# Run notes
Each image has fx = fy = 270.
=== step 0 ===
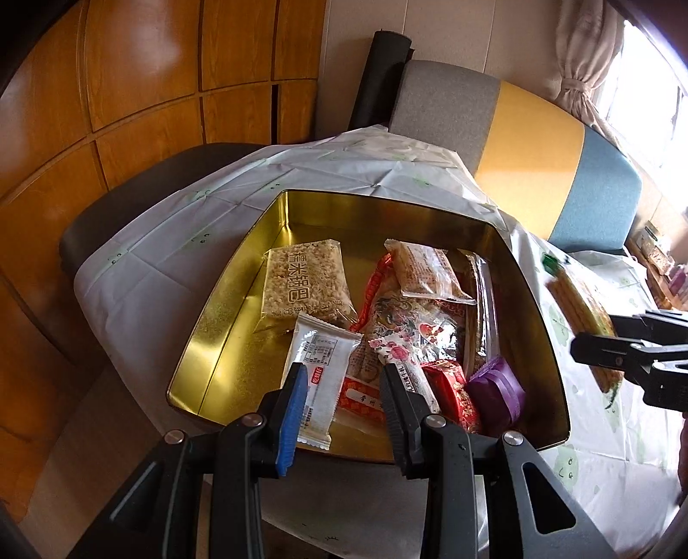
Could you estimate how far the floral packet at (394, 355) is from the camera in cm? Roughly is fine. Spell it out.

eighteen centimetres

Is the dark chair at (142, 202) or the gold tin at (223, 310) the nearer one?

the gold tin

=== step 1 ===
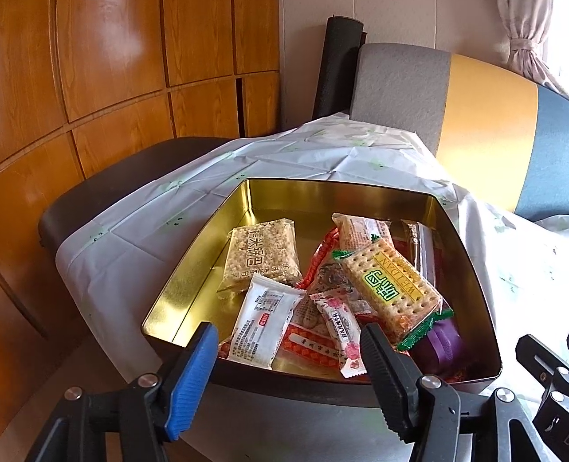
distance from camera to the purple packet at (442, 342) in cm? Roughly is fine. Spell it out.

seventeen centimetres

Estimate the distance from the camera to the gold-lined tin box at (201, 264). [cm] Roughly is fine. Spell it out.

twenty-eight centimetres

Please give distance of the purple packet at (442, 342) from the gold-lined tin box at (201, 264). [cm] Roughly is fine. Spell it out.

twenty-four centimetres

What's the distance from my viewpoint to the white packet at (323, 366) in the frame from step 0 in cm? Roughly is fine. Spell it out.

seventeen centimetres

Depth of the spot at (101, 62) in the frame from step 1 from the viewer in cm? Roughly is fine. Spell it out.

fifty-five centimetres

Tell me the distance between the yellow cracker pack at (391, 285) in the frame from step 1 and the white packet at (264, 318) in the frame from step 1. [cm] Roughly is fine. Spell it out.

eleven centimetres

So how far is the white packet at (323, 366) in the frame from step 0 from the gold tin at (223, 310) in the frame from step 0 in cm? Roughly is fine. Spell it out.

ten centimetres

